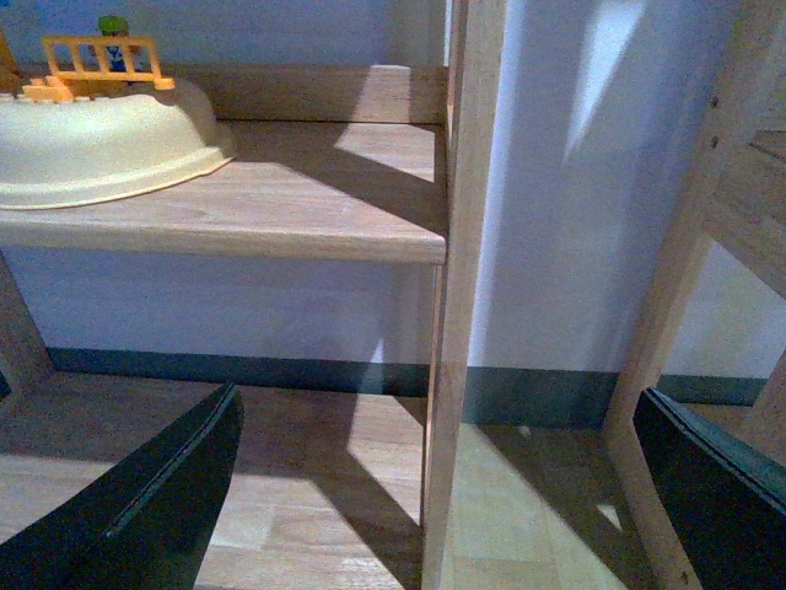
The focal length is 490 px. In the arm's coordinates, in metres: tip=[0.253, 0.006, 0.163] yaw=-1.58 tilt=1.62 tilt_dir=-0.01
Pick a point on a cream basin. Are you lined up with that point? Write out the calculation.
Cream basin: at (112, 140)
Spot straight below the gripper: below the image
Error right in the image: about -0.183 m
Error up in the image: about 0.234 m
Image right, in the arm's axes = (cos(yaw), sin(yaw)) = (cos(-1.58), sin(-1.58)) = (-0.009, -1.000)
Image up, in the arm's axes = (-sin(yaw), cos(yaw)) = (1.000, -0.009)
Move = error right * image right + error up * image up = -0.183 * (-0.009, -1.000) + 0.234 * (1.000, -0.009) = (0.236, 0.181) m
Goal = tip + move = (0.253, 0.006) + (0.236, 0.181) = (0.489, 0.187) m
Length of the move = sqrt(0.236^2 + 0.181^2) = 0.297 m
Lined up (within 0.02 m)? 0.297 >= 0.02, so no
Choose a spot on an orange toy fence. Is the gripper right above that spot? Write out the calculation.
Orange toy fence: at (105, 59)
Spot straight below the gripper: below the image
Error right in the image: about -0.209 m
Error up in the image: about 0.293 m
Image right, in the arm's axes = (cos(yaw), sin(yaw)) = (cos(-1.58), sin(-1.58)) = (-0.009, -1.000)
Image up, in the arm's axes = (-sin(yaw), cos(yaw)) = (1.000, -0.009)
Move = error right * image right + error up * image up = -0.209 * (-0.009, -1.000) + 0.293 * (1.000, -0.009) = (0.295, 0.206) m
Goal = tip + move = (0.253, 0.006) + (0.295, 0.206) = (0.548, 0.212) m
Length of the move = sqrt(0.295^2 + 0.206^2) = 0.360 m
Lined up (within 0.02 m)? 0.360 >= 0.02, so no
